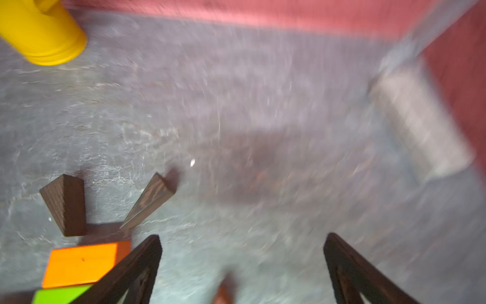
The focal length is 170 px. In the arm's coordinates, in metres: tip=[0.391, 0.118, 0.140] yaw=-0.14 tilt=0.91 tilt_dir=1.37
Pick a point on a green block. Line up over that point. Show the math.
Green block: pixel (63, 295)
Where the gripper would land: (233, 240)
Gap right in the image ≈ -0.153 m
Gap up in the image ≈ -0.041 m
Image right, in the arm's axes = (cos(yaw), sin(yaw)) = (cos(-0.14), sin(-0.14)) = (0.990, -0.140)
Image up, in the arm's axes = (-sin(yaw), cos(yaw)) = (0.140, 0.990)
Move = gap right · image right + gap up · image up = -0.153 · (0.990, -0.140) + (-0.041) · (0.140, 0.990) = (-0.157, -0.019) m
Goal = tip + move = (0.391, 0.118) + (-0.157, -0.019) = (0.234, 0.099) m
Distance to move = √((-0.157)² + (-0.019)²) = 0.158 m
Lined up to begin with (within 0.02 m)? 0.158 ≥ 0.02, so no
